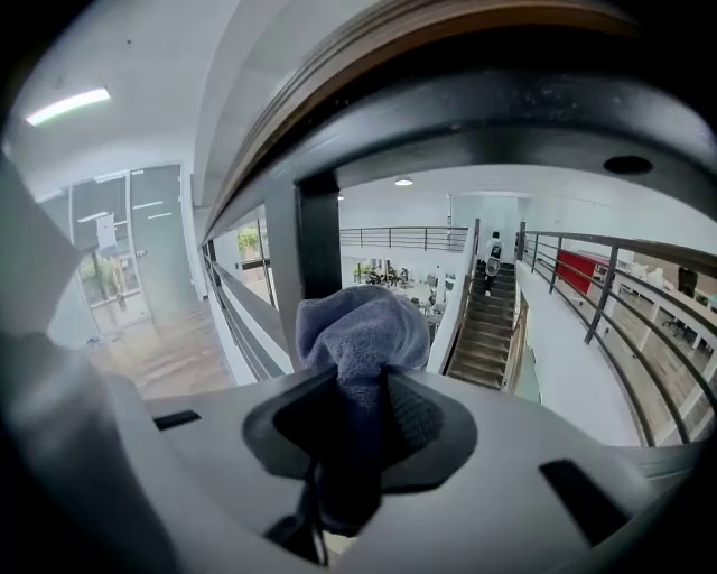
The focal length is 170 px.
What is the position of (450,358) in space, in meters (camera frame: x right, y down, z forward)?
(2.122, 1.711, 3.492)

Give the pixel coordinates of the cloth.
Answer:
(361,330)

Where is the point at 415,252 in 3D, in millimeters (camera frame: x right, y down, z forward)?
(2177, -1241, 6413)

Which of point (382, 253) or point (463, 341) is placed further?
point (382, 253)

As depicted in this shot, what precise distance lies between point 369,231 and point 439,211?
3.20 m

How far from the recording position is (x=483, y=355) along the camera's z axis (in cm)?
319.9

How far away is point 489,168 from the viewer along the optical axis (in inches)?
154.12

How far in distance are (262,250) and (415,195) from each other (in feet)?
21.30

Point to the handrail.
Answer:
[352,62]

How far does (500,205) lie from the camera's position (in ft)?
17.24

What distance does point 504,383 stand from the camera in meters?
2.64

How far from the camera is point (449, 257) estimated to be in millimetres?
5585

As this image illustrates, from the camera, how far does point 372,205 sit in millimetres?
7236

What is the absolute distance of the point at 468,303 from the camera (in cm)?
416.4

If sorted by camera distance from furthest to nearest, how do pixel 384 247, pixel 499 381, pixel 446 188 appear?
pixel 384 247 > pixel 446 188 > pixel 499 381

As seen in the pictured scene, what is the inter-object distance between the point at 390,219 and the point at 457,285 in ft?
16.19

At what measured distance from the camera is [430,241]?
6.12 metres

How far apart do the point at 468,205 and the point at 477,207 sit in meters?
0.38

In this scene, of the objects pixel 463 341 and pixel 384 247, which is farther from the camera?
pixel 384 247
